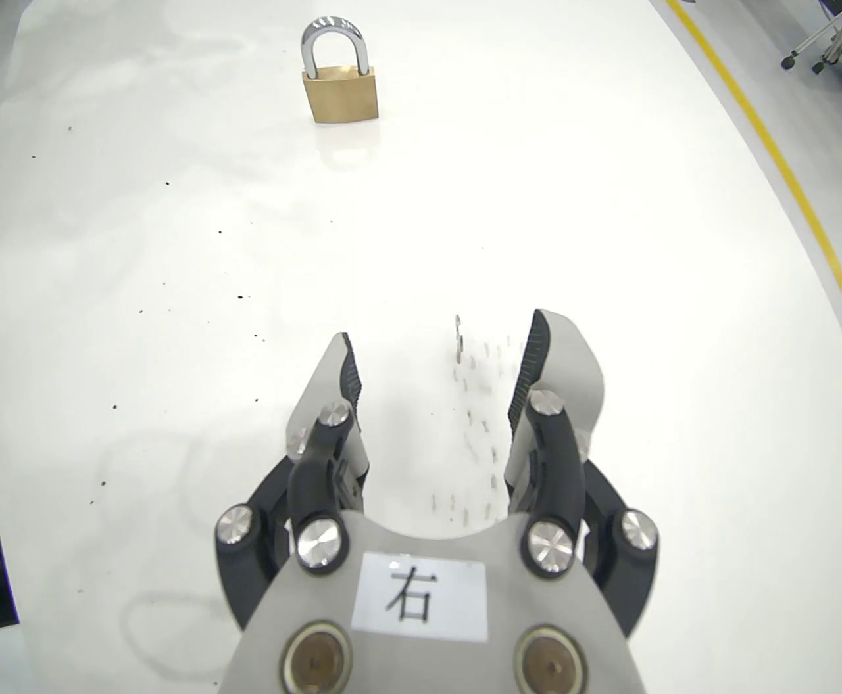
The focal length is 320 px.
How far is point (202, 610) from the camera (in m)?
0.144
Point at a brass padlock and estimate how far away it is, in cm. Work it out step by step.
Pixel: (339, 92)
Endpoints: (302, 73), (370, 66)
Size in pixels = √((370 - 302)² + (73 - 66)²) = 68 px
Real size ≈ 4.1 cm
Depth = focal length × real size / size in pixels = 320 × 4.1 / 68 = 19.3 cm
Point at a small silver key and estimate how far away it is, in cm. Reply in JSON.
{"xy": [460, 338], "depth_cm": 18.5}
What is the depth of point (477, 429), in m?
0.173
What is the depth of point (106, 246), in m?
0.185
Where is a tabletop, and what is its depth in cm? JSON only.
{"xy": [591, 165], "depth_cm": 22.6}
